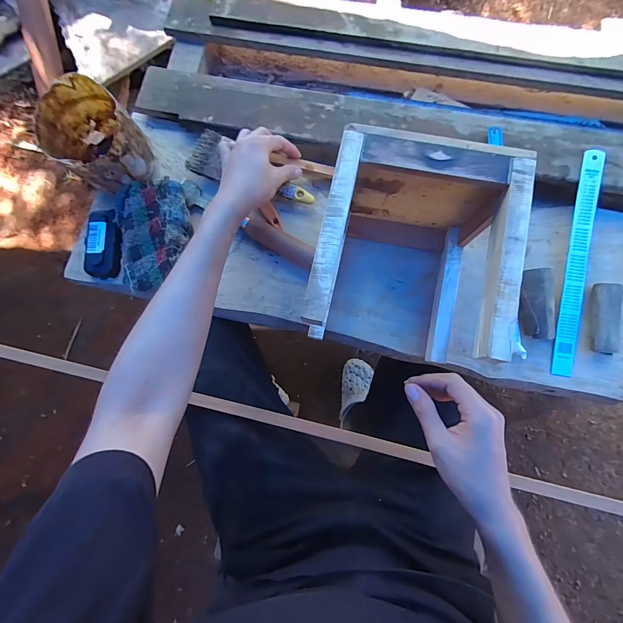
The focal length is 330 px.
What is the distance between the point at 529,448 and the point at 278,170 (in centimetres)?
114.0

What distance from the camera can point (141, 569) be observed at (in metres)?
0.229

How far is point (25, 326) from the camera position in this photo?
1.249 meters

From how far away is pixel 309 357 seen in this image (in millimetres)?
1133

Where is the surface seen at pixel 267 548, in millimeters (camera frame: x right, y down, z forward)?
(-55, 299, 415)

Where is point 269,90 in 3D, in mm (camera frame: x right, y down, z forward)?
(-68, -357, 529)

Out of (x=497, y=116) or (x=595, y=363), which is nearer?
(x=595, y=363)

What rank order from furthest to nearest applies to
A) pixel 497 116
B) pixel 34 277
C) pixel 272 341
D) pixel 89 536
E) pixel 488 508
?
pixel 34 277, pixel 272 341, pixel 497 116, pixel 488 508, pixel 89 536

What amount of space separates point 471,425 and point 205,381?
0.345 m

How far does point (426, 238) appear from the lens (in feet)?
1.626

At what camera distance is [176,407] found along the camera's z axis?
0.337 metres

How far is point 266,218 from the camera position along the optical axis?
509mm

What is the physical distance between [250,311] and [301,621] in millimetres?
358

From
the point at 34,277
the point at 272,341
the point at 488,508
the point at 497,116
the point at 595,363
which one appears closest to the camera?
the point at 488,508

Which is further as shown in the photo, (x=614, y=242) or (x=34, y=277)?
(x=34, y=277)

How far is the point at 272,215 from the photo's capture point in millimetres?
512

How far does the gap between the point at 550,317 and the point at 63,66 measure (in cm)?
169.0

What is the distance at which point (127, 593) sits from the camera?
0.699ft

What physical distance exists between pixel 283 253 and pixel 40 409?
1189mm

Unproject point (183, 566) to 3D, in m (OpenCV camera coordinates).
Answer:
(-0.397, 0.792, 1.018)

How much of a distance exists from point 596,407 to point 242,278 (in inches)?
47.98

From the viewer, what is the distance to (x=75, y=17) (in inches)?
45.03

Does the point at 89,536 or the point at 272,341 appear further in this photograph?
the point at 272,341
